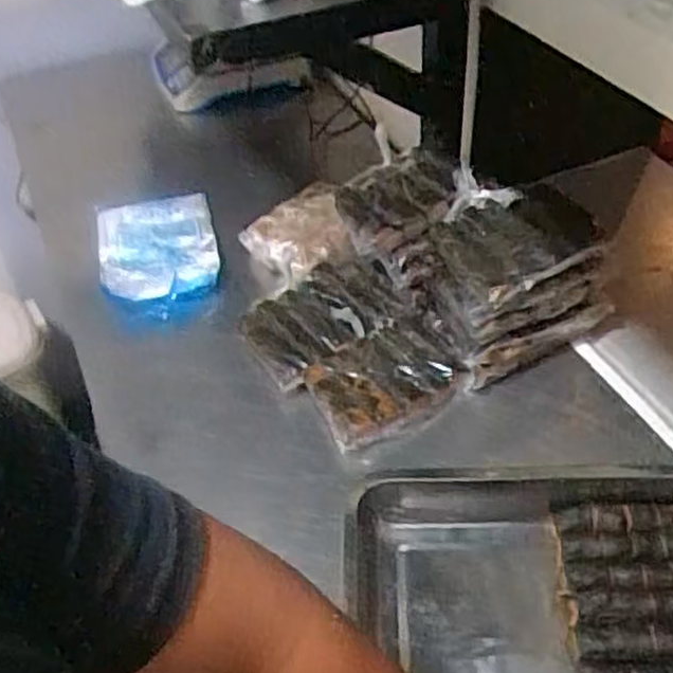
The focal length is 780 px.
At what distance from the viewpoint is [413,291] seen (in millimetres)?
821

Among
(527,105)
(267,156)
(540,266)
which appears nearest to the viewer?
(540,266)

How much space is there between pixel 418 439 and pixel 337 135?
59.3 centimetres

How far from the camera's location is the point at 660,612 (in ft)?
1.921

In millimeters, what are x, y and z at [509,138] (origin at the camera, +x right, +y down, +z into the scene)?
(220, -253, 991)

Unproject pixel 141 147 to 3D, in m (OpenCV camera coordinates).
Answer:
(-0.332, -0.321, 1.328)

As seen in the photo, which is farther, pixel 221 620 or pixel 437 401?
pixel 437 401

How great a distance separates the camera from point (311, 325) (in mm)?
827

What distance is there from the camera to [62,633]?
29.8cm

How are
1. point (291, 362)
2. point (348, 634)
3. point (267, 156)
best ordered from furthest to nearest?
point (267, 156) > point (291, 362) > point (348, 634)

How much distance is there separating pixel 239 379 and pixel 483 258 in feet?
0.918

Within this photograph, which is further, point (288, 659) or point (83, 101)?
point (83, 101)

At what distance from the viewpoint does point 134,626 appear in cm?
31.4

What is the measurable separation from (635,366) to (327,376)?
33.3 centimetres

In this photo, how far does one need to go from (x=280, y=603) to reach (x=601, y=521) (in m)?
0.372

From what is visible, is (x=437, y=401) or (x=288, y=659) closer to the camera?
(x=288, y=659)

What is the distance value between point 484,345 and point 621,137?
1.169 ft

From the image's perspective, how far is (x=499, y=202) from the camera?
2.539ft

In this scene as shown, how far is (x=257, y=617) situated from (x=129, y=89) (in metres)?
1.093

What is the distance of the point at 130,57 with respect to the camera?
1.247m

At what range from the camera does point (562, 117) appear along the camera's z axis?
2.983ft

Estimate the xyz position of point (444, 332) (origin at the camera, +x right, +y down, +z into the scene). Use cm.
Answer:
(11.3, -0.4, 81.1)

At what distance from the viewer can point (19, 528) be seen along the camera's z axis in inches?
11.52
